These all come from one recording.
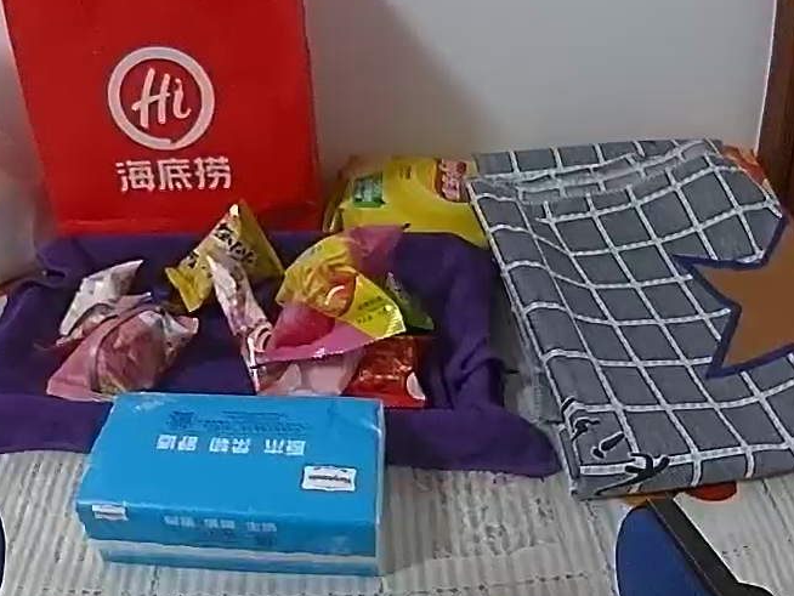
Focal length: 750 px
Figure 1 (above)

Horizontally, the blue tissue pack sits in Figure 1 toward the left.
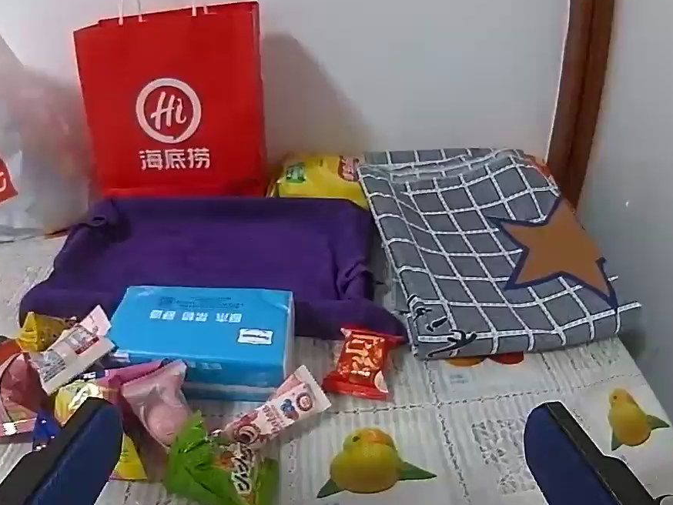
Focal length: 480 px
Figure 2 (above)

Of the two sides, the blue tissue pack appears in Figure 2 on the left.
